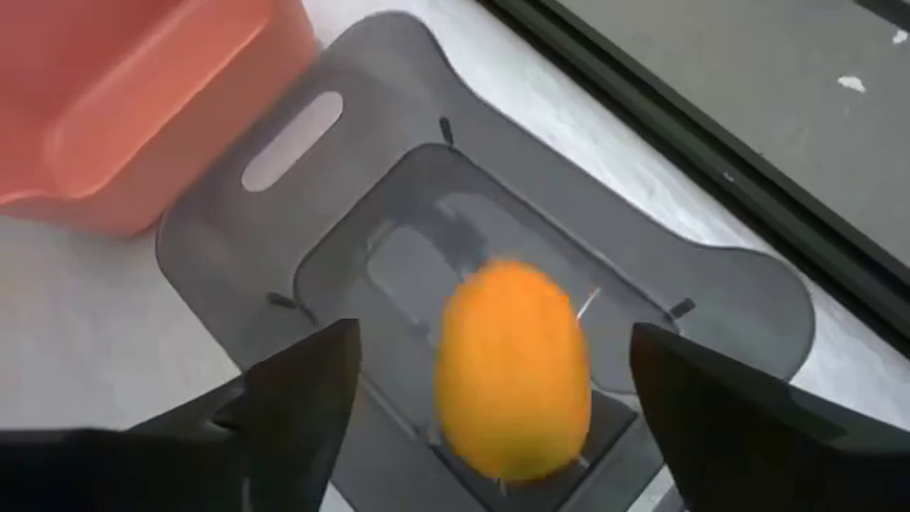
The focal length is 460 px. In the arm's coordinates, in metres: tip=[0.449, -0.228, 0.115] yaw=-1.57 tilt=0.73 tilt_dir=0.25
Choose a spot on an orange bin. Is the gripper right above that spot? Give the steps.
Orange bin: at (140, 78)
Where the gripper would land: (528, 379)
Gap right in the picture ≈ -0.248 m
Gap up in the picture ≈ 0.197 m
Picture right, in the arm's axes = (cos(yaw), sin(yaw)) = (cos(-1.57), sin(-1.57)) = (0.001, -1.000)
Picture up, in the arm's axes = (-sin(yaw), cos(yaw)) = (1.000, 0.001)
Move = gap right × picture right + gap up × picture up = -0.248 × (0.001, -1.000) + 0.197 × (1.000, 0.001) = (0.197, 0.248) m
Goal = tip + move = (0.449, -0.228) + (0.197, 0.248) = (0.646, 0.020) m
Distance to move = √(0.197² + 0.248²) = 0.317 m
Lined up (within 0.02 m)? 0.317 ≥ 0.02, so no
